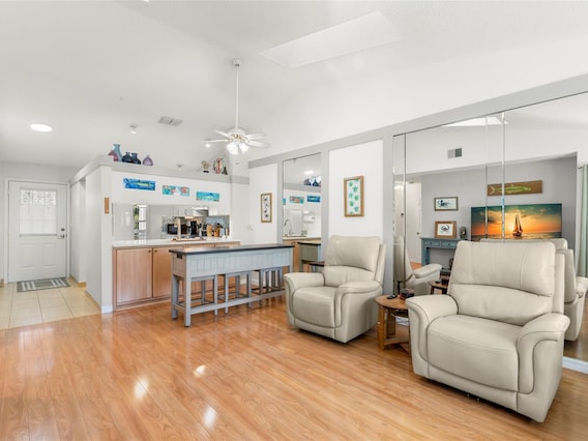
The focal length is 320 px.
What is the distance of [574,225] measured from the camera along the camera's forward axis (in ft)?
8.87

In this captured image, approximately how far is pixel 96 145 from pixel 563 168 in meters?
6.93

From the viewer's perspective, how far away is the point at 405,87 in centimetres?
385

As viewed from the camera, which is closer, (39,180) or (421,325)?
(421,325)

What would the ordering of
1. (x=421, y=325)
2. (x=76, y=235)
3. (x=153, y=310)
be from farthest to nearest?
(x=76, y=235) > (x=153, y=310) > (x=421, y=325)

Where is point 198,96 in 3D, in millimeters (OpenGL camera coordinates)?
(-1475, 1909, -4955)

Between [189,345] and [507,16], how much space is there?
163 inches

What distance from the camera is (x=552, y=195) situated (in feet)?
9.17

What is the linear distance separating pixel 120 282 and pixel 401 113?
14.3 feet

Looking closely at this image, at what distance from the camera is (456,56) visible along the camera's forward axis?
131 inches

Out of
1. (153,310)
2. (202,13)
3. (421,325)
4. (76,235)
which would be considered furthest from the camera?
(76,235)

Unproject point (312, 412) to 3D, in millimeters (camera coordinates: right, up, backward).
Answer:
(119, -1252, -2080)

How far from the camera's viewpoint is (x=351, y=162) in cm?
446

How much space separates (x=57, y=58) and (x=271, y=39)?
8.09 ft

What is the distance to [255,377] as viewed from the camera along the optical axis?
8.38 ft

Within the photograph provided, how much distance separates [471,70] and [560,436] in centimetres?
317

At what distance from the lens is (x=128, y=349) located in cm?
313

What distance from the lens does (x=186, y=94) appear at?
4.86 m

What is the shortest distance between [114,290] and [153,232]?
1.34 m

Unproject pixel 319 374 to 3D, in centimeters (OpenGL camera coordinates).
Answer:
(21, -126, -261)

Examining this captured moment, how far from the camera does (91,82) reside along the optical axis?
4233 millimetres

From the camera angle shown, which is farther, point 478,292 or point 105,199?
point 105,199

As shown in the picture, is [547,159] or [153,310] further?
[153,310]
